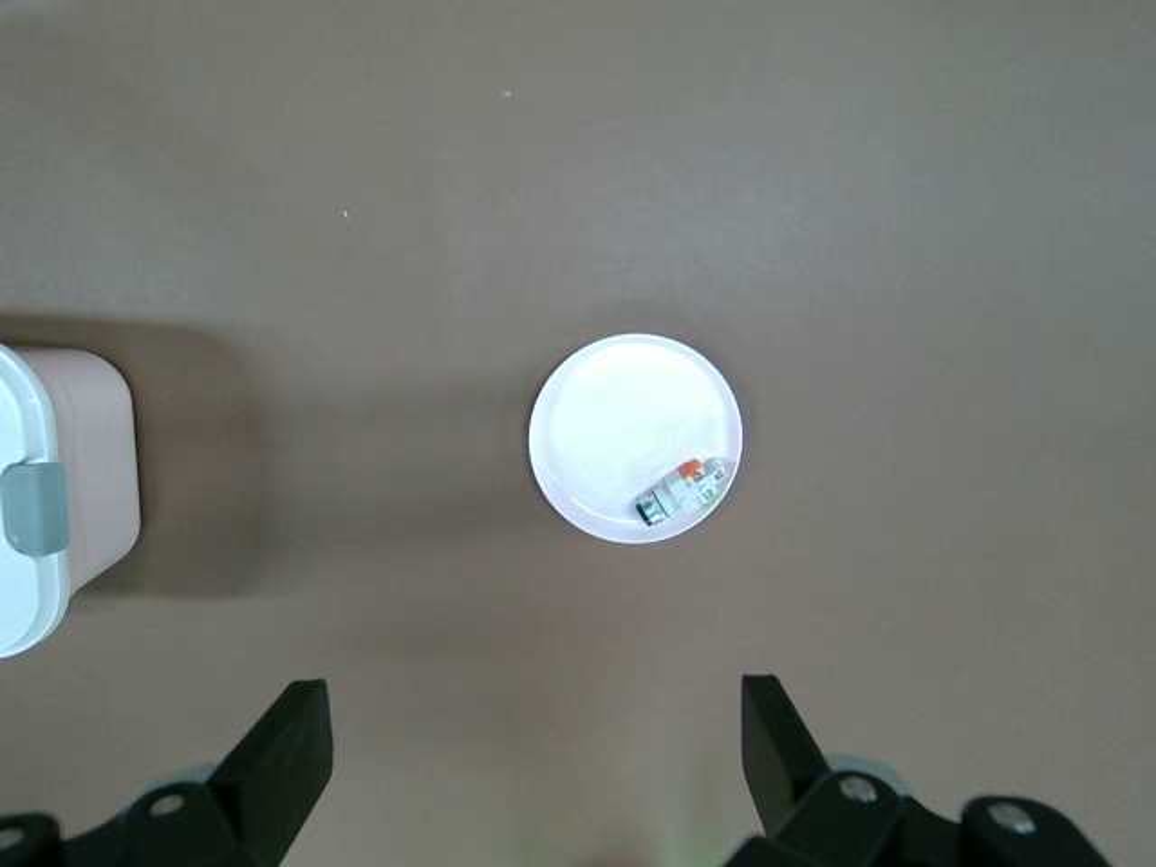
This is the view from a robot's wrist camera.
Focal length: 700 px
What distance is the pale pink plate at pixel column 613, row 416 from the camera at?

Around 61.5 cm.

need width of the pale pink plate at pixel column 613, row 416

Around 18.8 cm.

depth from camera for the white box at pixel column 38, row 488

Around 47.1 cm.

